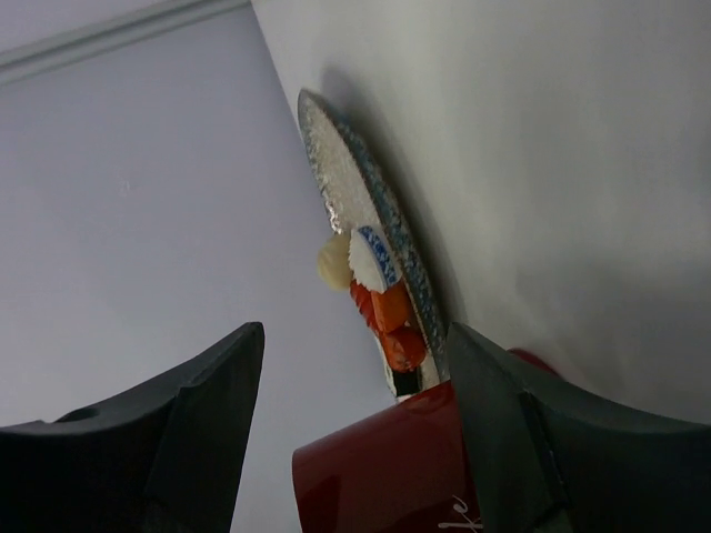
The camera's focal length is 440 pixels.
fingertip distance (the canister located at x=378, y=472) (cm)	5
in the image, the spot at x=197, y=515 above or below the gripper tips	below
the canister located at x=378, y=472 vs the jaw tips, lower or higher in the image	lower
